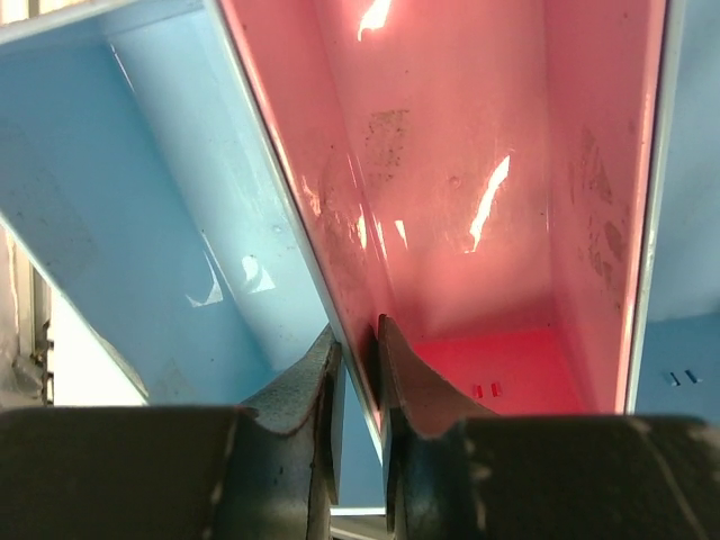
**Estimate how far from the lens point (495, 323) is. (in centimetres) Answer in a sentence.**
The depth of point (495, 323) is 19.6 centimetres.

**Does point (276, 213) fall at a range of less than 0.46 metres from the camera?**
yes

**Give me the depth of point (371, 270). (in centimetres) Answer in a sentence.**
Point (371, 270) is at a depth of 16.7 centimetres.

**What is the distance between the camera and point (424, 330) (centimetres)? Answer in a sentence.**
In this image, the depth of point (424, 330) is roughly 20.7 centimetres.

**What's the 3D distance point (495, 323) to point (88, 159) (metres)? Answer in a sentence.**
A straight line from point (495, 323) to point (88, 159) would be 0.169 metres long.

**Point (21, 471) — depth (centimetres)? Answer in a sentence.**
The range from the camera to point (21, 471) is 3.1 centimetres.

